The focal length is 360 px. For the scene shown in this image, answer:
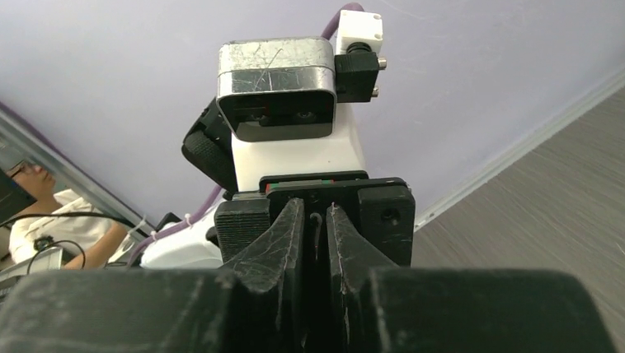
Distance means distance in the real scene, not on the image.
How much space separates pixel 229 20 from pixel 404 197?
487 millimetres

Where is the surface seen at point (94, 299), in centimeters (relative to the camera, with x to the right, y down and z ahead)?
(-2.0, 1.1, 3.3)

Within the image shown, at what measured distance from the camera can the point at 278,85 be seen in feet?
0.404

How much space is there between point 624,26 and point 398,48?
19.17 inches

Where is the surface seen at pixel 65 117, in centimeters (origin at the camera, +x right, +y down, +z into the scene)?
(-37.0, -8.9, 54.1)

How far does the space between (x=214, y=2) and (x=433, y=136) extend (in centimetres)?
45.8

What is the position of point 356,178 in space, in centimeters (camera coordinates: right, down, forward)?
(2.0, 0.1, 15.7)

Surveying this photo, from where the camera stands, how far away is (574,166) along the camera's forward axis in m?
0.577

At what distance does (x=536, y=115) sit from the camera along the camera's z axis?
72.7 centimetres

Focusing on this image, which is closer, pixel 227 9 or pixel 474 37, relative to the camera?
pixel 227 9

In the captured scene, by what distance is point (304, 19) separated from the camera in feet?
1.809

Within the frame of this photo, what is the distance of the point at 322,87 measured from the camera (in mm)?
124

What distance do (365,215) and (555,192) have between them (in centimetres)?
56.9

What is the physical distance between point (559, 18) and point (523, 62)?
96mm

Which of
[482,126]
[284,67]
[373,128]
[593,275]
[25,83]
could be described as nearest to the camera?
[284,67]

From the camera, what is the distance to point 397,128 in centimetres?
67.5

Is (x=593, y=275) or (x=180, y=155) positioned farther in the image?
(x=180, y=155)

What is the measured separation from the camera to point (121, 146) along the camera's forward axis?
577 mm

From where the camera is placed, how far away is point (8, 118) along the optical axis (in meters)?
0.517

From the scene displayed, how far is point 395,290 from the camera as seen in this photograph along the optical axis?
1.43 inches

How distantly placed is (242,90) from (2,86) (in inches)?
22.37

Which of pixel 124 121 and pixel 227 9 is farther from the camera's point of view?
pixel 124 121

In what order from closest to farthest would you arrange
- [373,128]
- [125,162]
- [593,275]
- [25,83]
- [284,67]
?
[284,67] → [593,275] → [25,83] → [125,162] → [373,128]
